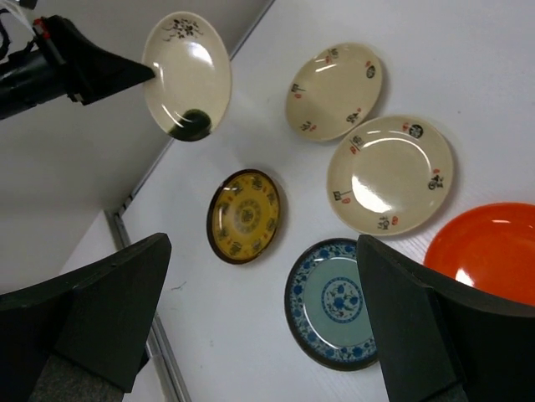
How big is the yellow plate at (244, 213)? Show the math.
Actual size ≈ 15.0 cm
Edge pixels: (228, 262), (258, 171)
Size in pixels = √((258 - 228)² + (262 - 171)²) = 96 px
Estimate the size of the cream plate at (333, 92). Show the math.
Actual size ≈ 15.2 cm
Edge pixels: (295, 131), (373, 53)
Size in pixels = √((373 - 295)² + (131 - 53)²) = 110 px
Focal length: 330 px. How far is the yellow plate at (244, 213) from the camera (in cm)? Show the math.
Distance = focal length × actual size / size in pixels = 330 × 15.0 / 96 = 51.6 cm
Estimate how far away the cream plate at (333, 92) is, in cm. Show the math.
Distance = focal length × actual size / size in pixels = 330 × 15.2 / 110 = 45.6 cm
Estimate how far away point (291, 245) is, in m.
0.466
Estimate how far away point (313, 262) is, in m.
0.431
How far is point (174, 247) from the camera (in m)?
0.616
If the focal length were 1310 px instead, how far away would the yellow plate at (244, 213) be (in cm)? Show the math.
Distance = focal length × actual size / size in pixels = 1310 × 15.0 / 96 = 204.7 cm
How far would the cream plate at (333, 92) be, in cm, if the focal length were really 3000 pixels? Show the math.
Distance = focal length × actual size / size in pixels = 3000 × 15.2 / 110 = 414.5 cm
